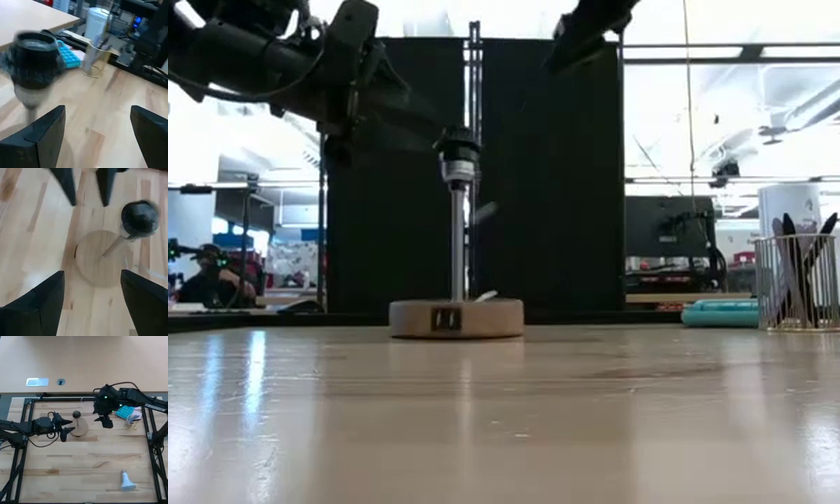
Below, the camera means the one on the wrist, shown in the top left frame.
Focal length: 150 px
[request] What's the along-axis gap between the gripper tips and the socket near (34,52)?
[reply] 3.4 inches along the approach axis.
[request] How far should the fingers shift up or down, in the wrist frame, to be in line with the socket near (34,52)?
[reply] About 1.2 inches up.
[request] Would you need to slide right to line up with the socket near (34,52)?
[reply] No.
